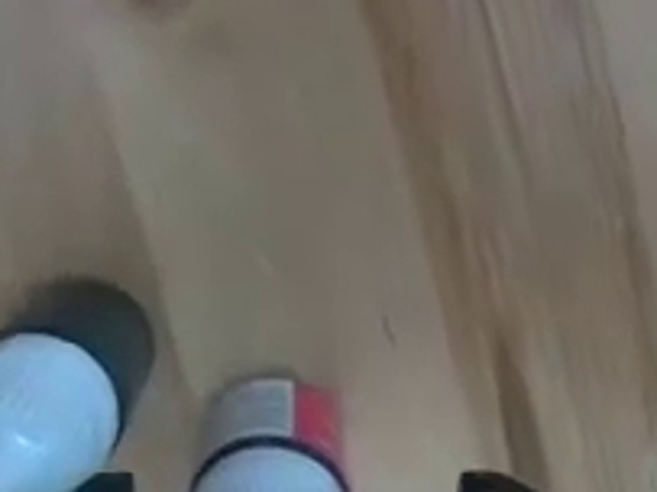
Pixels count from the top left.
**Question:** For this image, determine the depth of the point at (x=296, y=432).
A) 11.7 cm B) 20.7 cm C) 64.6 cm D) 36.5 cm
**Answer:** A

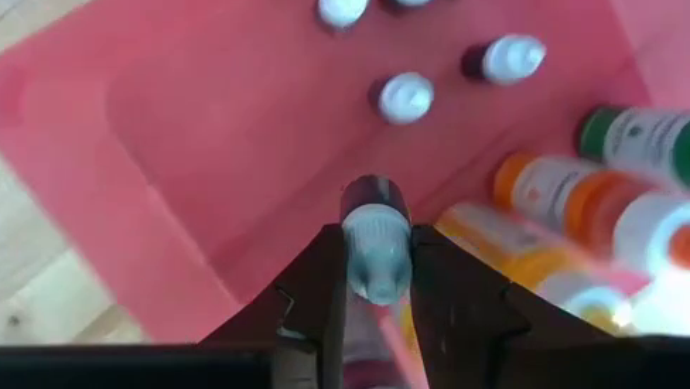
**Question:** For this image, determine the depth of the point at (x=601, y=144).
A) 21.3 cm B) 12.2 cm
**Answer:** A

